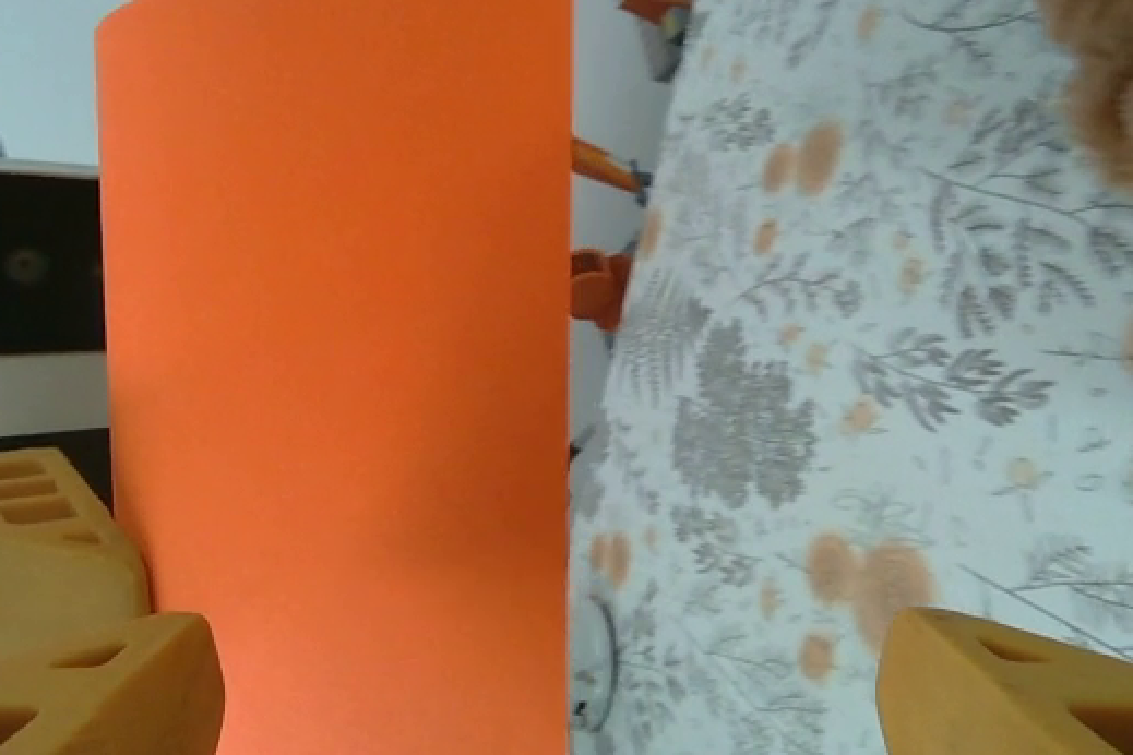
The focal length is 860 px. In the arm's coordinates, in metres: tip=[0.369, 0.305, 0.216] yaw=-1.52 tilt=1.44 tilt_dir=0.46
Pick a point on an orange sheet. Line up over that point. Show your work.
Orange sheet: at (337, 123)
Going straight down, the gripper lands: right of the image
Gap right in the image ≈ 0.015 m (as if seen from straight overhead; perspective puts the point's pixel left of the landing spot)
Gap up in the image ≈ 0.059 m
Image right, in the arm's axes = (cos(yaw), sin(yaw)) = (cos(-1.52), sin(-1.52)) = (0.051, -0.999)
Image up, in the arm's axes = (-sin(yaw), cos(yaw)) = (0.999, 0.051)
Move = gap right × image right + gap up × image up = 0.015 × (0.051, -0.999) + 0.059 × (0.999, 0.051) = (0.060, -0.012) m
New position = tip + move = (0.369, 0.305) + (0.060, -0.012) = (0.429, 0.293) m
Distance to move = √(0.060² + (-0.012)²) = 0.061 m
Already lined up (within 0.02 m)? 0.061 ≥ 0.02, so no
